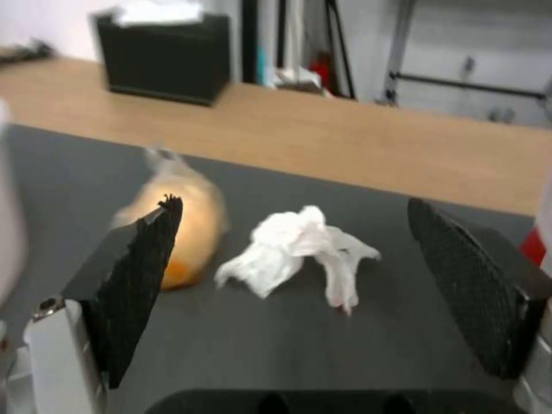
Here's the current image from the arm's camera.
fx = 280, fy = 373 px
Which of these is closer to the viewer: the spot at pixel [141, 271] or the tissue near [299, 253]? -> The spot at pixel [141, 271].
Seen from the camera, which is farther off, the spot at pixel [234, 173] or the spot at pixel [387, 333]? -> The spot at pixel [234, 173].
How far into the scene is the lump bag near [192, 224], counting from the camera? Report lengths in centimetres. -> About 21.6 centimetres.
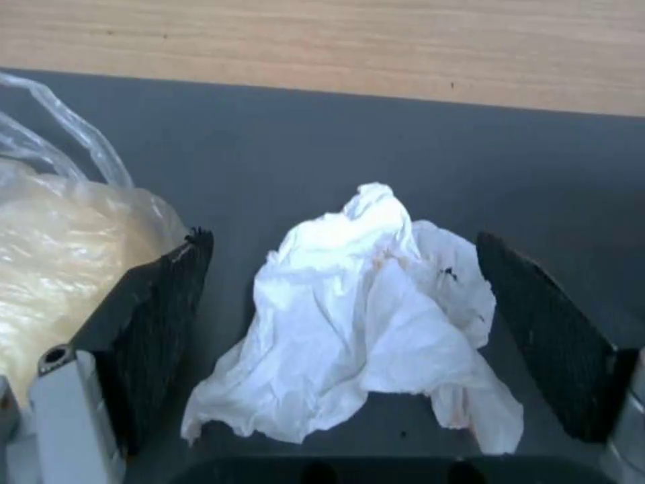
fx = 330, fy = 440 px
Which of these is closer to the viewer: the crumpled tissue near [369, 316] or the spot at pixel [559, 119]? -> The crumpled tissue near [369, 316].
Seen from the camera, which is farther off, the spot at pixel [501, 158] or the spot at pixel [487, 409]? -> The spot at pixel [501, 158].
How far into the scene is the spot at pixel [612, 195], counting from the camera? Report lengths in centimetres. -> About 19.4 centimetres.
